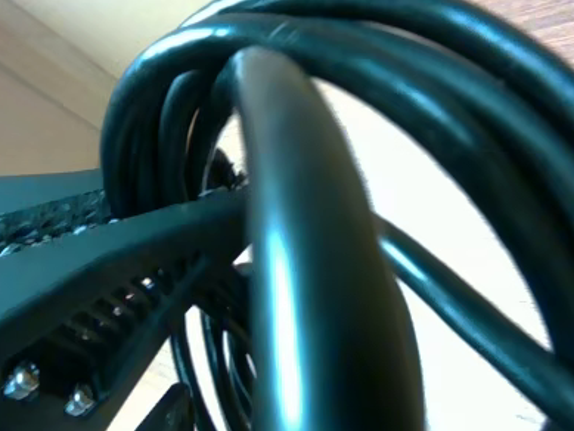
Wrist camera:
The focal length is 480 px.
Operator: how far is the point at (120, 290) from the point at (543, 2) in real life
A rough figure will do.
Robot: 45 cm.
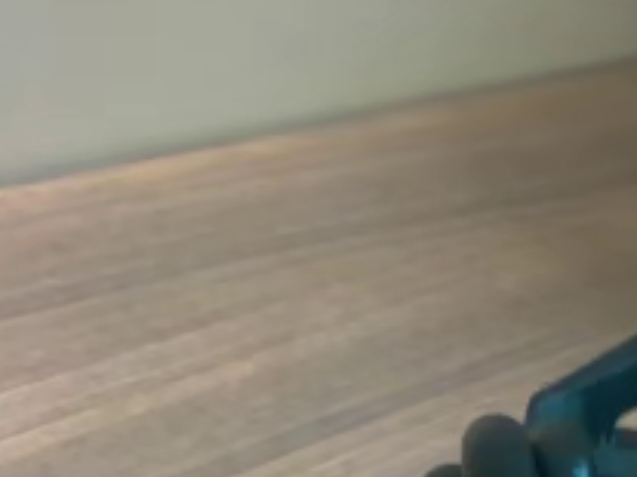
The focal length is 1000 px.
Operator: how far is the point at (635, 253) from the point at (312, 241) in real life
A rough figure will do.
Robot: 22 cm.
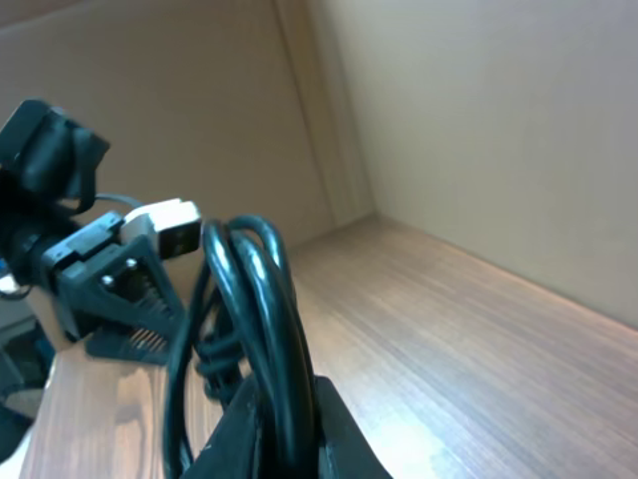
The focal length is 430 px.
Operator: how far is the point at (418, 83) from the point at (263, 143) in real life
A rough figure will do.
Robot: 35 cm.
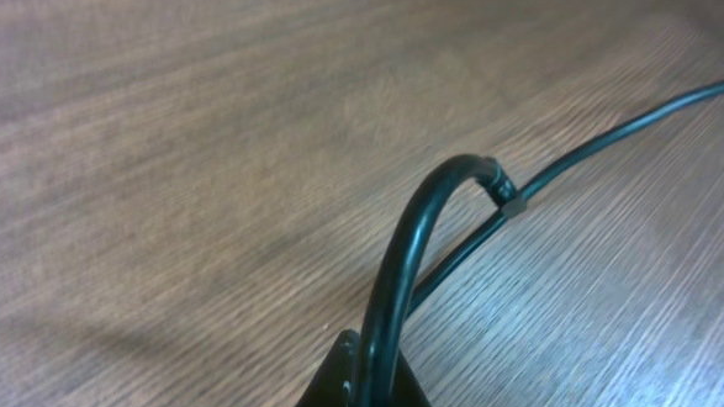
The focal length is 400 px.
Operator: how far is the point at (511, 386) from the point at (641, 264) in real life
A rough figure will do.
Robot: 10 cm.
